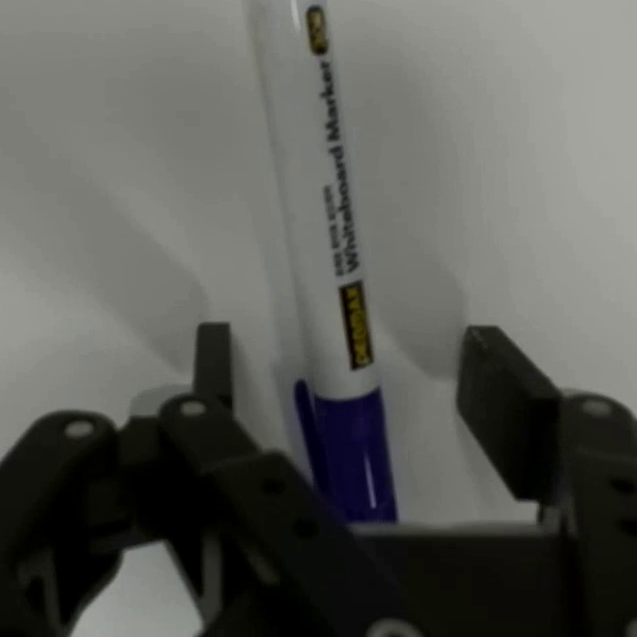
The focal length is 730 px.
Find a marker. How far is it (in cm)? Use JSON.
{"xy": [342, 406], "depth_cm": 16.5}
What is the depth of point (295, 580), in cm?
7.7
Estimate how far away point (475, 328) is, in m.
0.16
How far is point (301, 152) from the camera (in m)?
0.16
